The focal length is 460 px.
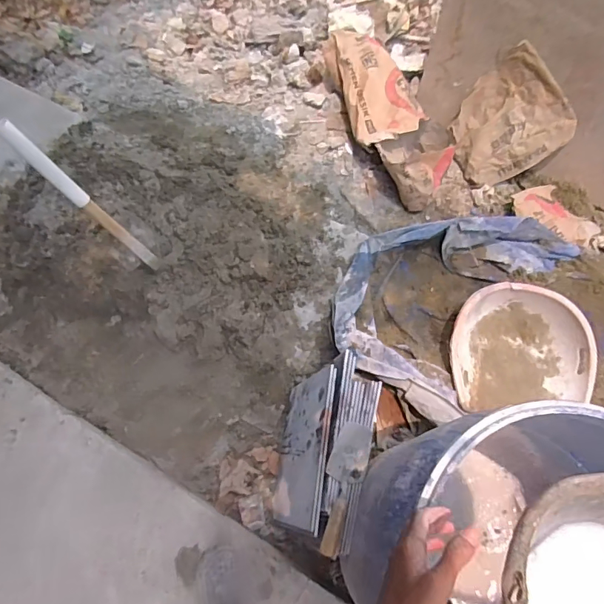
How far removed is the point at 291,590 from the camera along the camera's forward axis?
3.839ft

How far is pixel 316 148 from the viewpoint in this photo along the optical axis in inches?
71.40

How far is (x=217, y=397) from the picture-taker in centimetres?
149.8

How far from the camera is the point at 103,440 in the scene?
135.7 cm

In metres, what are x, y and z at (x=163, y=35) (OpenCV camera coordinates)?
(-0.626, -1.210, 2.092)

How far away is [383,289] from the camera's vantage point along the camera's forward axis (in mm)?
1595

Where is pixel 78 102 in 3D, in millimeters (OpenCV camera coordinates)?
(-926, -828, 1914)

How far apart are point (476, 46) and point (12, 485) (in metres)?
2.08

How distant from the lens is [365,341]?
55.34 inches

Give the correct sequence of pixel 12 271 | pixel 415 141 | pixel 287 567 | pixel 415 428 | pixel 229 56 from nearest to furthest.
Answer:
pixel 287 567, pixel 415 428, pixel 12 271, pixel 415 141, pixel 229 56

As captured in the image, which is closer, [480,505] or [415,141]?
[480,505]

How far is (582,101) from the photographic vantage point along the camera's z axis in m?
1.54

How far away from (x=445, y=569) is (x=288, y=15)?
7.516 ft

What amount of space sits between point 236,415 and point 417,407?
0.58 meters

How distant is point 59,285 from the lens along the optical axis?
1.59 m

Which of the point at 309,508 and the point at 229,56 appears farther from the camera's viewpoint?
the point at 229,56

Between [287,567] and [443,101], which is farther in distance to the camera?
[443,101]

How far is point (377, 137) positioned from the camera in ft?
5.38

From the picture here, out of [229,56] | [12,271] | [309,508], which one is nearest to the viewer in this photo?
[309,508]

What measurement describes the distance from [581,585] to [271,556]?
36.66 inches

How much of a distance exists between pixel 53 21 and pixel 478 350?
244.4cm

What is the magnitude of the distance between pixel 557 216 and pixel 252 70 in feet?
4.40

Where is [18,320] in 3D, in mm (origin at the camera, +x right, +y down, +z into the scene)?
(-967, 64, 1570)
